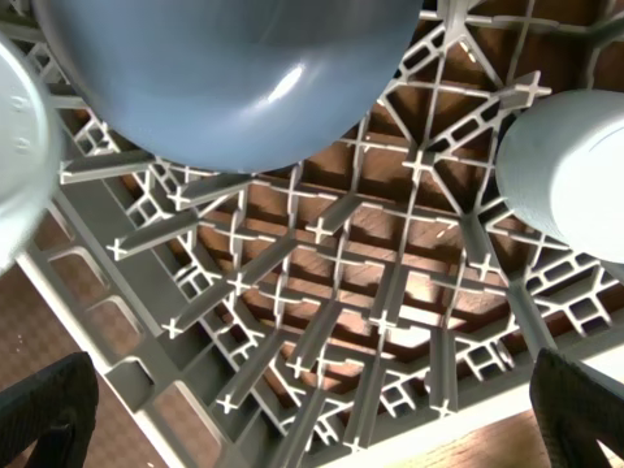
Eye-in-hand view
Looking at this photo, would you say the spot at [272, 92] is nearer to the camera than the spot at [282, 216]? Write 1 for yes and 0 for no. 1
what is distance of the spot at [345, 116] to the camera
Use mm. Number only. 196
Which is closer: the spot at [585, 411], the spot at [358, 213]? spot at [585, 411]
